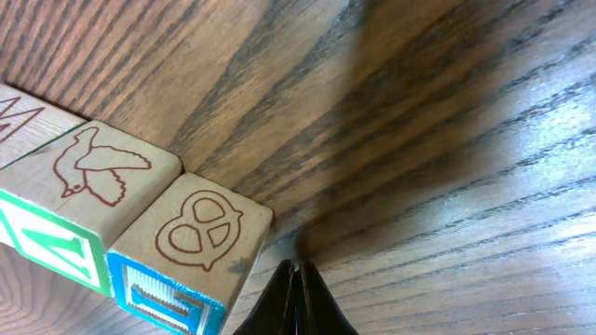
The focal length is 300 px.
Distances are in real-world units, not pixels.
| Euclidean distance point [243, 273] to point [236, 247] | 0.7 centimetres. |
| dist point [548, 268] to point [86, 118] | 13.1 centimetres. |
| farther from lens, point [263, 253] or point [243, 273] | Point [263, 253]. |
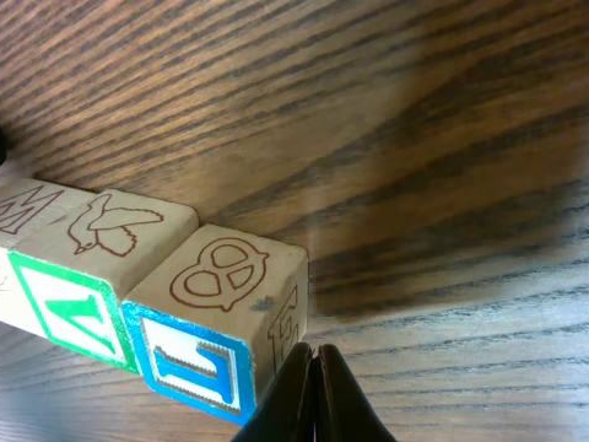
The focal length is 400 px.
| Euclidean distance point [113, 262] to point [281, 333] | 3.9 centimetres. |
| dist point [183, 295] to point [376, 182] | 4.6 centimetres. |
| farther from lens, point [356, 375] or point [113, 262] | Point [356, 375]. |
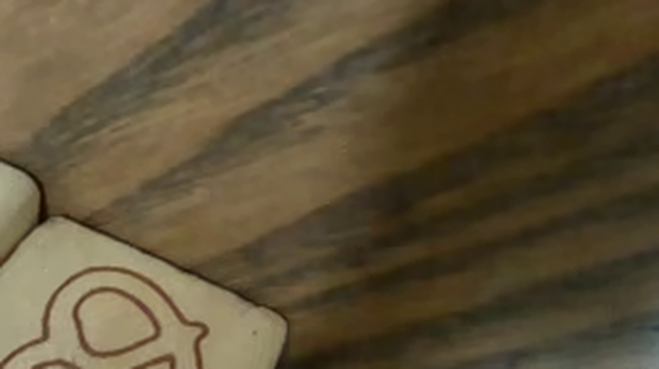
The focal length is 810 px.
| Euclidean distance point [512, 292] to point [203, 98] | 3.4 centimetres. |
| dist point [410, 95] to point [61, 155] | 3.8 centimetres. |
